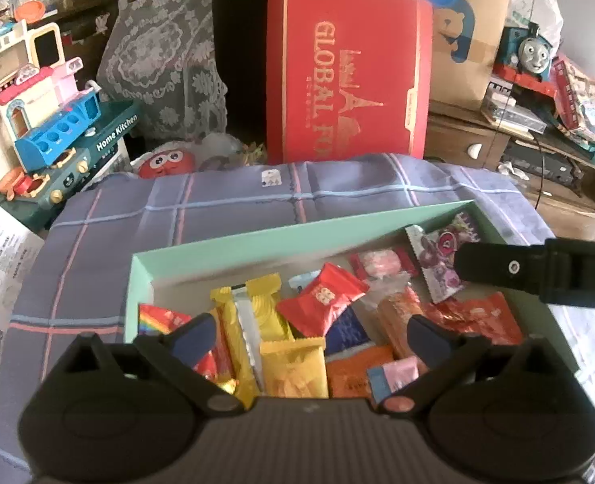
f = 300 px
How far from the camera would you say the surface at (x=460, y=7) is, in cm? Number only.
43.1
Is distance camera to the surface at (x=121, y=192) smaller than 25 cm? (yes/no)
no
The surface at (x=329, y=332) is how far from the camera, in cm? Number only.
24.7
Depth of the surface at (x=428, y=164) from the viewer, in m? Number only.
0.446
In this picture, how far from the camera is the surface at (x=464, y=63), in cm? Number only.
53.9
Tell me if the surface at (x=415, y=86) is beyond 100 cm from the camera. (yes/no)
no
